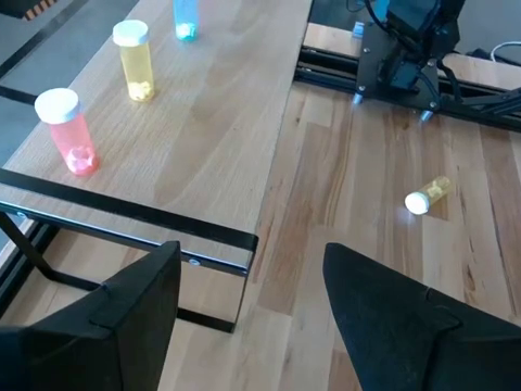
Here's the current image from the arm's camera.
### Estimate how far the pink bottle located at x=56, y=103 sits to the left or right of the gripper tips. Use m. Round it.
left by 0.12 m

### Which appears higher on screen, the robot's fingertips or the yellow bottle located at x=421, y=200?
the yellow bottle located at x=421, y=200

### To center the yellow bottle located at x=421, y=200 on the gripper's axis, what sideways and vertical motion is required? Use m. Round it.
right by 0.23 m and down by 0.09 m

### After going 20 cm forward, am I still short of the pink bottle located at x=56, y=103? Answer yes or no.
no

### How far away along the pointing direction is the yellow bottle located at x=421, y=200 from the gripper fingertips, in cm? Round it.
~30 cm

